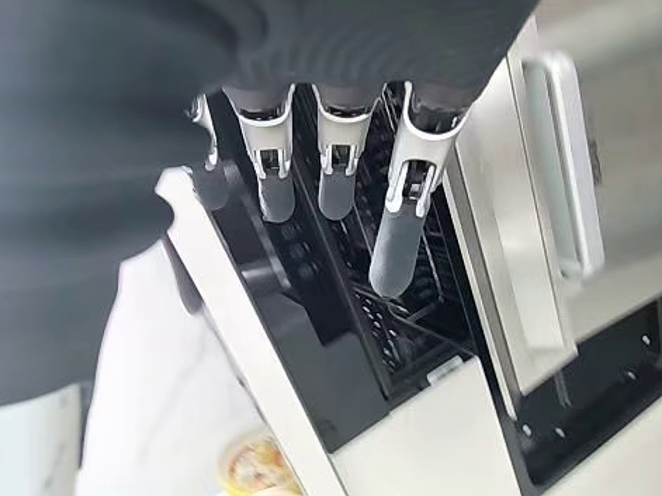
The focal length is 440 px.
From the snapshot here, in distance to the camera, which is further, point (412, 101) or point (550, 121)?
point (550, 121)

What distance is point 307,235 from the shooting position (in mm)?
495

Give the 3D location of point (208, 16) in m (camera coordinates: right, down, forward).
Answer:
(-0.016, -0.029, 0.057)

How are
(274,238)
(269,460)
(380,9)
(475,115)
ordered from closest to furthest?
(380,9)
(475,115)
(274,238)
(269,460)

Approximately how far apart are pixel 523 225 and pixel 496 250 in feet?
0.086

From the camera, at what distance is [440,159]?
125 millimetres

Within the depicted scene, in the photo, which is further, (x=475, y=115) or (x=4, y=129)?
(x=475, y=115)

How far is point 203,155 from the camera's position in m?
0.071

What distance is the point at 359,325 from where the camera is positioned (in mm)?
551

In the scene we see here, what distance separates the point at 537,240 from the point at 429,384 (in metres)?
0.356

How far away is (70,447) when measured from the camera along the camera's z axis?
0.065 m

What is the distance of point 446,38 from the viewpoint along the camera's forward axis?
0.257 ft

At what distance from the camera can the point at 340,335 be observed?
542 millimetres

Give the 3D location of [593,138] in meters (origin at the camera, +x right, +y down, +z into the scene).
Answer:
(0.179, -0.074, 0.327)

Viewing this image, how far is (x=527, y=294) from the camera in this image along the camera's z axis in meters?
0.341

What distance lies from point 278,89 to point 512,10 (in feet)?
0.209

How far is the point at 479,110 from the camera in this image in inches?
11.22

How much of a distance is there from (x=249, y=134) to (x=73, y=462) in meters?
0.111

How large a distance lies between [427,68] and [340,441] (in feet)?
1.857

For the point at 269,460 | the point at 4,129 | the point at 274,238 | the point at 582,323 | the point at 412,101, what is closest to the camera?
the point at 4,129

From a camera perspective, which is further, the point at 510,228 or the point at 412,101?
the point at 510,228

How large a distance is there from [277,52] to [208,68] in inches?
0.68

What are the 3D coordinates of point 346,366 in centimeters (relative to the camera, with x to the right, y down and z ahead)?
(1.9, 15.1, 55.4)
